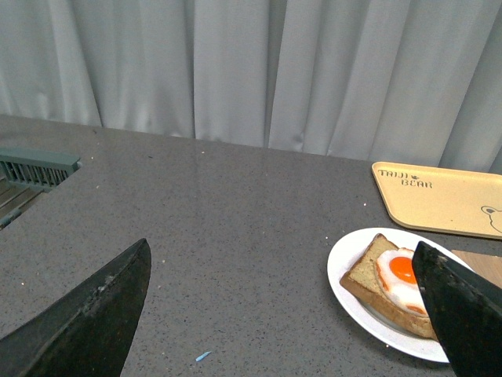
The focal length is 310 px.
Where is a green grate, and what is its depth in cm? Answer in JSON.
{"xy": [31, 168], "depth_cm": 66.9}
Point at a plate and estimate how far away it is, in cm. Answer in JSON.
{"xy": [345, 254], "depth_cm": 43.7}
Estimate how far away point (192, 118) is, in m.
0.765
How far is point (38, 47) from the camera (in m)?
0.731
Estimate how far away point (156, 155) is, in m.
0.710
